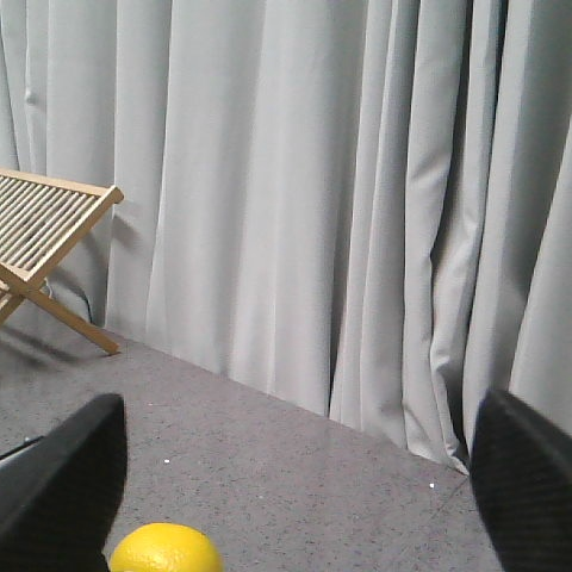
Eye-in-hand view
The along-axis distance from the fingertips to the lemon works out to 22.9 centimetres.
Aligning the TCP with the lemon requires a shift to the left.
